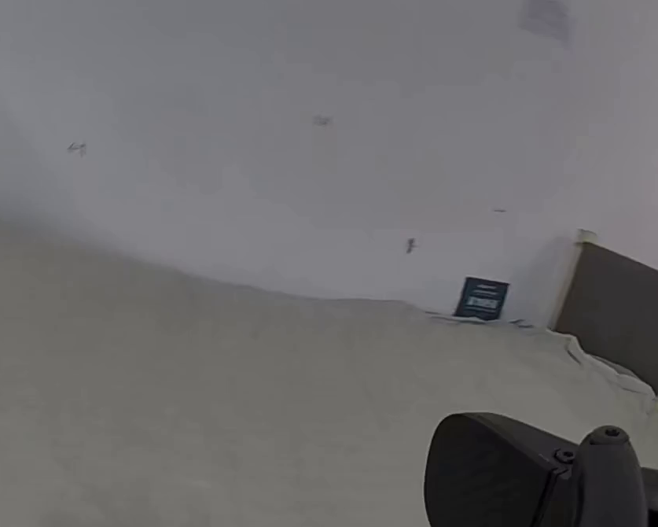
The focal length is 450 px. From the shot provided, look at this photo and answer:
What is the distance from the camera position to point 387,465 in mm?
606

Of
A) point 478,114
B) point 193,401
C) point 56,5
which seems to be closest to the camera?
point 193,401

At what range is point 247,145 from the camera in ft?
3.702

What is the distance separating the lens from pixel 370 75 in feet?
3.762

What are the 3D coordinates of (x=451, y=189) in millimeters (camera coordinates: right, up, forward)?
(367, 203, 1294)

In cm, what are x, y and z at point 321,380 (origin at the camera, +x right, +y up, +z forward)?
(-0.7, -20.6, 78.4)

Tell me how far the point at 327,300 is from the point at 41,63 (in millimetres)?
1029

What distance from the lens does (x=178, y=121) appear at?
1070mm

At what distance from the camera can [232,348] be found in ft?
2.621

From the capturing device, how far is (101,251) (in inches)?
41.94

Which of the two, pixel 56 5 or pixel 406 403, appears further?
pixel 56 5

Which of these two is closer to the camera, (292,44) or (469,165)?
(292,44)

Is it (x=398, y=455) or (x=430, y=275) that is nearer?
(x=398, y=455)

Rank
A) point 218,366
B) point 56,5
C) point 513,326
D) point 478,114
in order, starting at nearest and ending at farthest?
point 218,366 < point 56,5 < point 478,114 < point 513,326

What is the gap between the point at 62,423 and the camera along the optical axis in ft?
1.510

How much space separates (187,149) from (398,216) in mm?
618

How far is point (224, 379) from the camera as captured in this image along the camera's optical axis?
695mm

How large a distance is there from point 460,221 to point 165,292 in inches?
34.23

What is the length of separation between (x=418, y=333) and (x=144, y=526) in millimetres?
848

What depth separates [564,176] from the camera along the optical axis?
1.375 m

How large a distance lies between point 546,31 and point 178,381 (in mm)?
1419

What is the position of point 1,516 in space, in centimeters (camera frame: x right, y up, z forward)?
(-28.5, -26.3, 30.6)

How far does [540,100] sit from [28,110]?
1.534m
